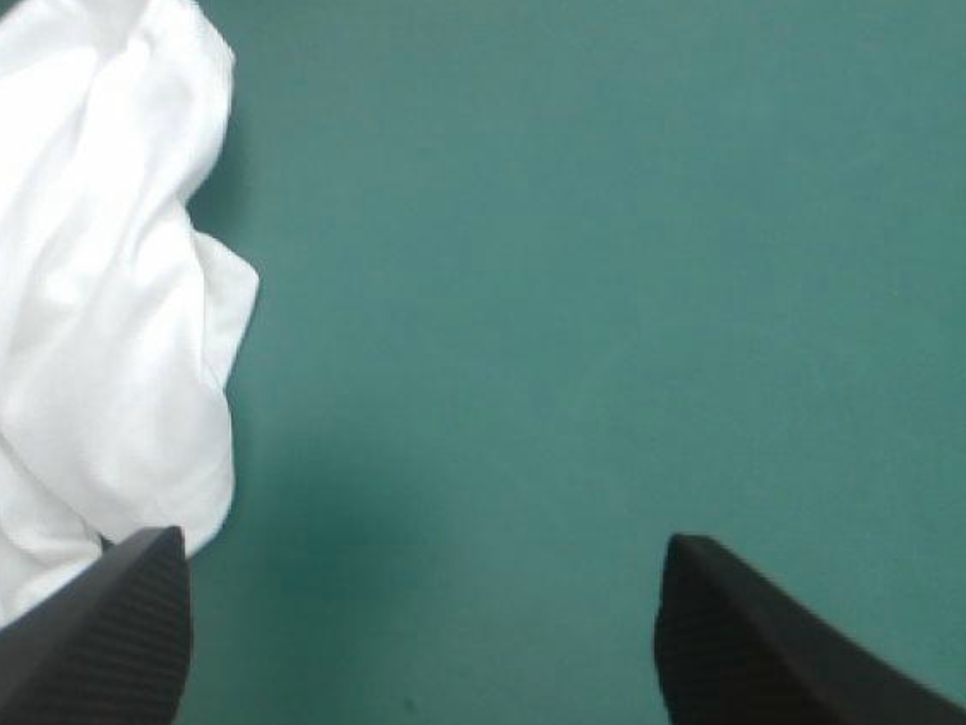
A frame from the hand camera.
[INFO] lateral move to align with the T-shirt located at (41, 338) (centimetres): left by 12
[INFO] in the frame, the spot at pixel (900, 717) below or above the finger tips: below
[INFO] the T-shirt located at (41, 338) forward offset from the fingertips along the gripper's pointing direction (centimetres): 16
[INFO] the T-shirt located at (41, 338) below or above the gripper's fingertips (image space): above
